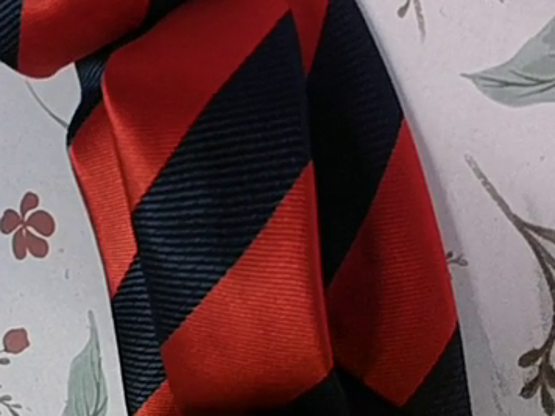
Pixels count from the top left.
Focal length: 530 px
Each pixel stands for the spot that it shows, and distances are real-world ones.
point (237, 274)–point (493, 28) distance: 2.5 inches
point (493, 28) camera range: 3.5 inches
point (518, 385) depth value: 3.5 inches
distance camera to point (304, 282): 3.1 inches
range to point (120, 415): 4.3 inches
